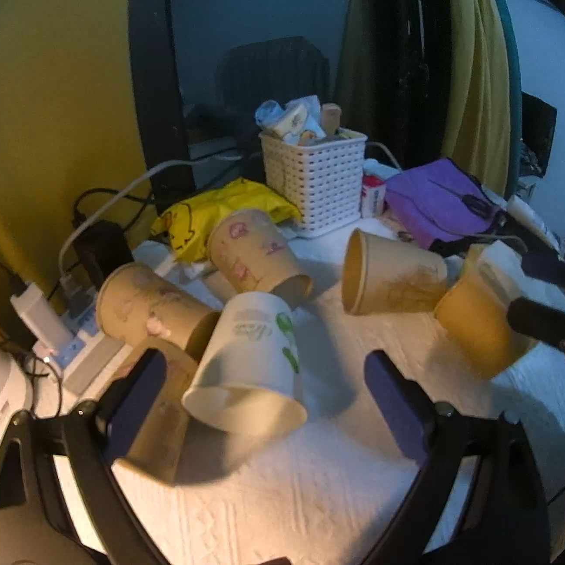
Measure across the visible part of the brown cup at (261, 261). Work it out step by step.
Real size ≈ 5.6 cm
Endpoints: (231, 284), (287, 243)
Apparent size = √((287 − 231)² + (284 − 243)²) = 69 px
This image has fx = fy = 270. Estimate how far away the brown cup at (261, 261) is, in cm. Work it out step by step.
Depth = focal length × real size ÷ apparent size = 270 × 5.6 ÷ 69 = 21.9 cm
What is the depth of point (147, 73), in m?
0.199
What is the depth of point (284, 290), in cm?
20.4
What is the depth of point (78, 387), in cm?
17.3
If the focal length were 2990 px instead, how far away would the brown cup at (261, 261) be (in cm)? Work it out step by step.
Depth = focal length × real size ÷ apparent size = 2990 × 5.6 ÷ 69 = 242.7 cm
